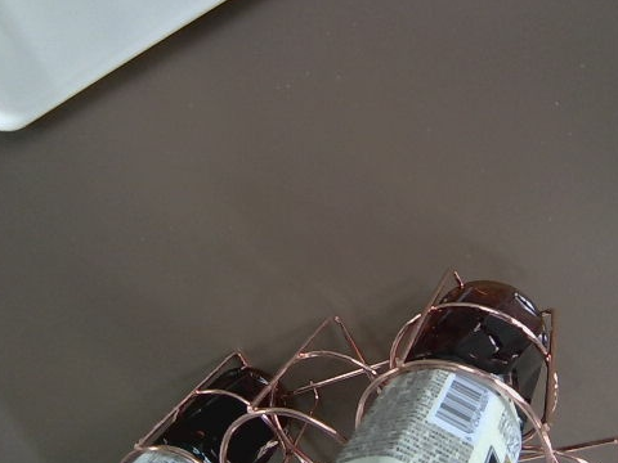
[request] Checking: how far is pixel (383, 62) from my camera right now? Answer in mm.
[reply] 334 millimetres
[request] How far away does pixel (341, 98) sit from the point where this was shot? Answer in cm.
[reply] 34.8 centimetres
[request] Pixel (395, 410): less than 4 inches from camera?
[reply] No
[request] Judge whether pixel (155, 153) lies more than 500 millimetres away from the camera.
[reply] No
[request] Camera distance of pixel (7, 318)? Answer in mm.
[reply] 487 millimetres
